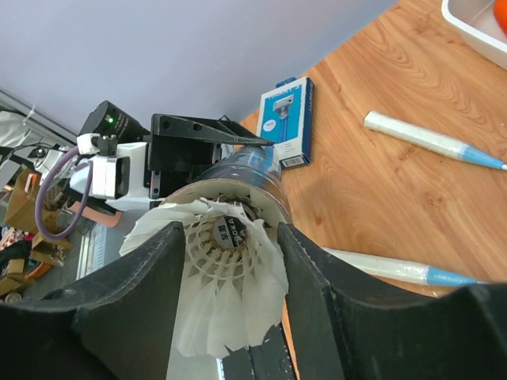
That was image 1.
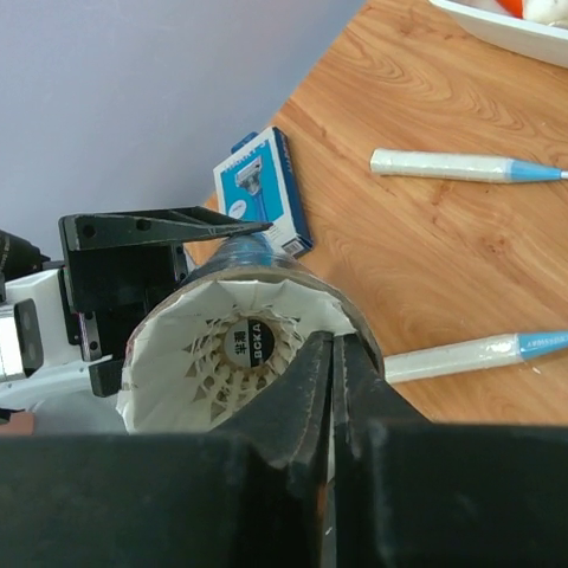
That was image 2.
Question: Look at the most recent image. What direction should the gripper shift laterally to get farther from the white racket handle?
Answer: Left

